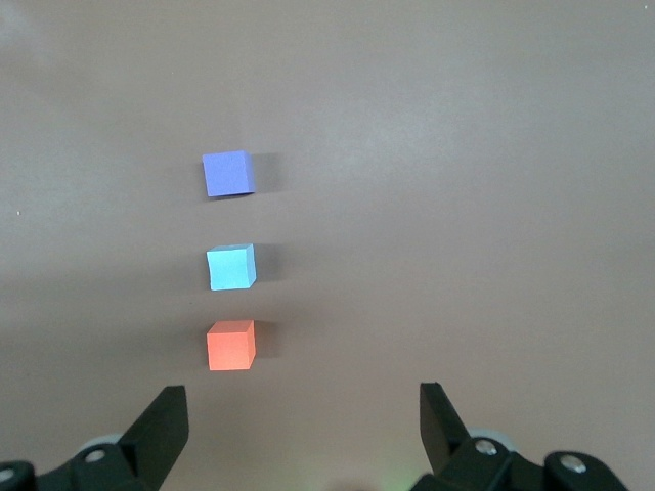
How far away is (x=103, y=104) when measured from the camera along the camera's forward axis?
1.968 ft

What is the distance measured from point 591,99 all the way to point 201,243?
654mm

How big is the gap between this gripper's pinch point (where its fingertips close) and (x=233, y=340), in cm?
46.3

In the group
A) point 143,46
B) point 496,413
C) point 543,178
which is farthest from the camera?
point 496,413

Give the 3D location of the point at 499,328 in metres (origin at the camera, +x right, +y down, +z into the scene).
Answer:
(0.286, 0.138, 0.665)

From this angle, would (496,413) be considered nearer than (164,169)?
No

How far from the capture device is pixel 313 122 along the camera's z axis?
0.609m

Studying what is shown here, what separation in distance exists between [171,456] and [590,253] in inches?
27.89

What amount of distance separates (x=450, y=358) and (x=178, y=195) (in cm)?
52.2

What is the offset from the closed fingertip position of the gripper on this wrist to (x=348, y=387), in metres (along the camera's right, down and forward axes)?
(0.042, 0.180, 0.512)

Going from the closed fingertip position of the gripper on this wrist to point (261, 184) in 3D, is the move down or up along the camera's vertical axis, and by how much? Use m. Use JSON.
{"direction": "up", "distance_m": 0.158}

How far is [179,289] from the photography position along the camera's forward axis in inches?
25.42

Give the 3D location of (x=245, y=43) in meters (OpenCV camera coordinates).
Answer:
(-0.128, -0.306, 0.590)

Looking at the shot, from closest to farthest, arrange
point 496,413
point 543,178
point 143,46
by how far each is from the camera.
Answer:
point 143,46 → point 543,178 → point 496,413

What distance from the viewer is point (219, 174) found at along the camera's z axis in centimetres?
56.0

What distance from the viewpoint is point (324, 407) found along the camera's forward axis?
26.79 inches

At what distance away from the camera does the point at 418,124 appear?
0.613m

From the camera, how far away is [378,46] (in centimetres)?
59.4

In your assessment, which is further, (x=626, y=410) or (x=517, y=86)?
(x=626, y=410)

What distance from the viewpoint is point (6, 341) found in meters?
0.651

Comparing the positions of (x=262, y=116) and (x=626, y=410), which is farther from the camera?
(x=626, y=410)

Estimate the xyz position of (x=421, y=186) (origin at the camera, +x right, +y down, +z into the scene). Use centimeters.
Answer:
(14.4, -9.6, 62.7)

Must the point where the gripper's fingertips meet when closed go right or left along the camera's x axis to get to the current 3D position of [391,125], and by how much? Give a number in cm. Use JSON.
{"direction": "right", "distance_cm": 10.6}

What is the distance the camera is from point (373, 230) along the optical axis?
636 millimetres

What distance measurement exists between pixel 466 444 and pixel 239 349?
531 mm

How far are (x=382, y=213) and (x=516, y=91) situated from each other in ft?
0.913

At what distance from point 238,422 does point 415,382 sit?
31.2 centimetres
